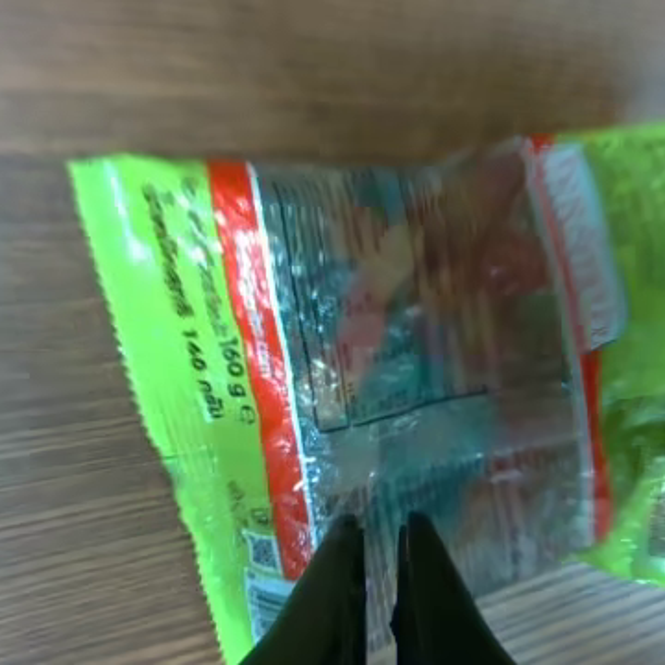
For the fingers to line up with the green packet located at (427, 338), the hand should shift 0.010 m to the right.
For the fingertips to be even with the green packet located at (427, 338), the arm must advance 0.054 m.
